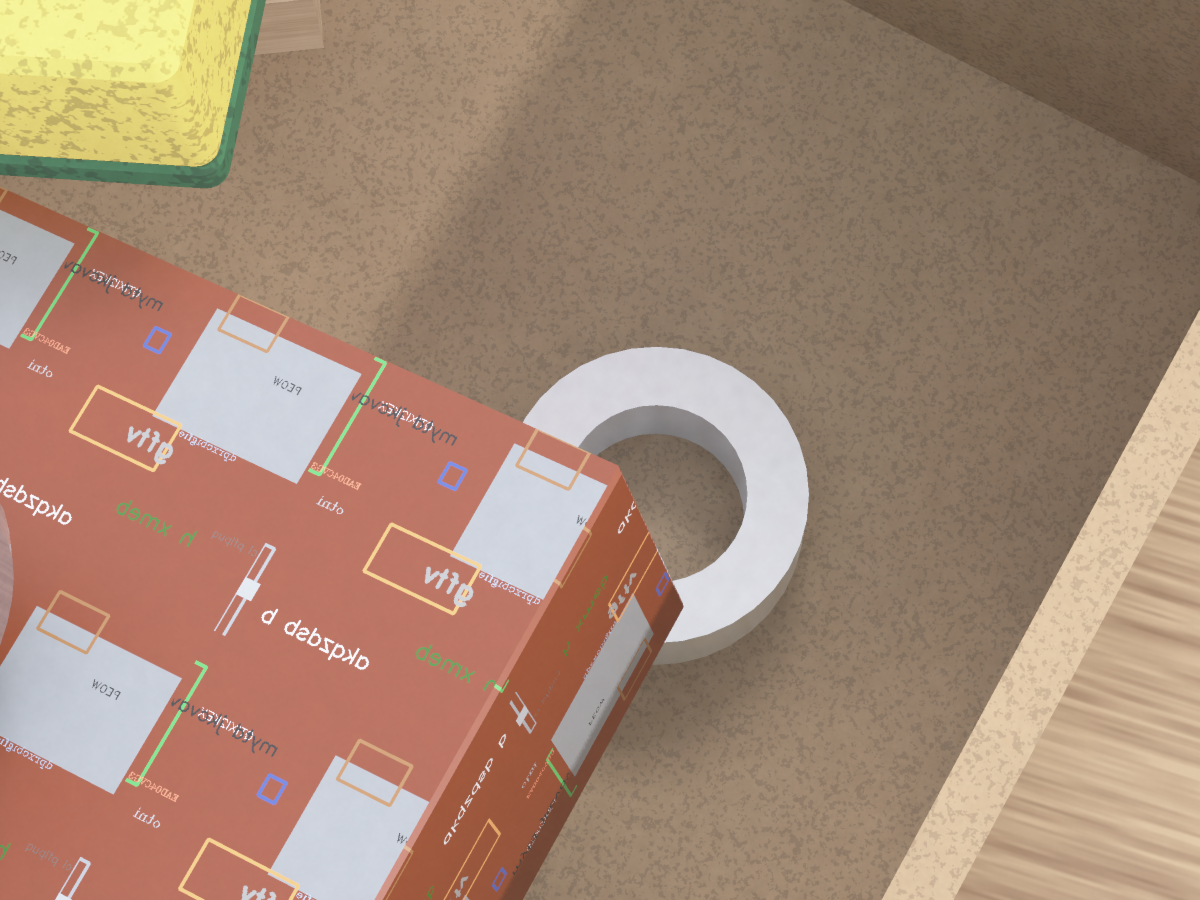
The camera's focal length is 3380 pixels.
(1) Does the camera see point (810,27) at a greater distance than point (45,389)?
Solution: yes
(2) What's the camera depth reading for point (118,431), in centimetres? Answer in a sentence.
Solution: The camera is separated from point (118,431) by 50.9 cm.
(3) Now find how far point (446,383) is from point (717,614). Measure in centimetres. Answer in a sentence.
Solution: The Euclidean distance from point (717,614) to point (446,383) measures 7.0 cm.
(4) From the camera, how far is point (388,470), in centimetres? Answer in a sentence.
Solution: In this image, the depth of point (388,470) is roughly 49.8 cm.
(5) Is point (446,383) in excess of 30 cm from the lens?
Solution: yes
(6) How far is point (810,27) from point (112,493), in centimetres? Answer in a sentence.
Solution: The straight-line distance between point (810,27) and point (112,493) is 19.1 cm.
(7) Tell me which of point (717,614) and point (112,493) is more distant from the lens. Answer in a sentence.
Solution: Comparing how far point (717,614) and point (112,493) are from the camera, the farther is point (717,614).
